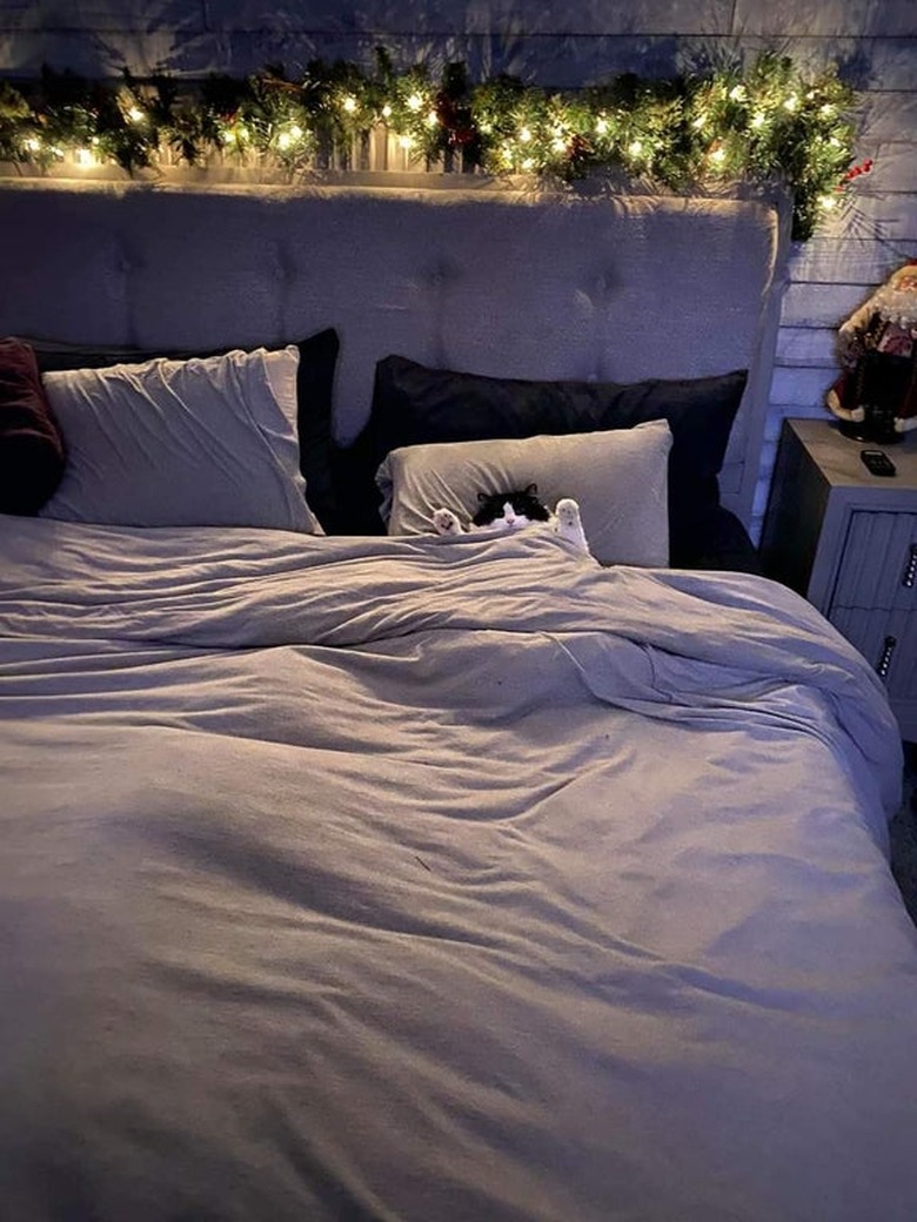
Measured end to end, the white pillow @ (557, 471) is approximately 0.54 metres.
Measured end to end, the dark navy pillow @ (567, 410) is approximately 0.70 metres.
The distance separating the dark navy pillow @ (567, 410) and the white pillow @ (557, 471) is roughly 0.22 metres.
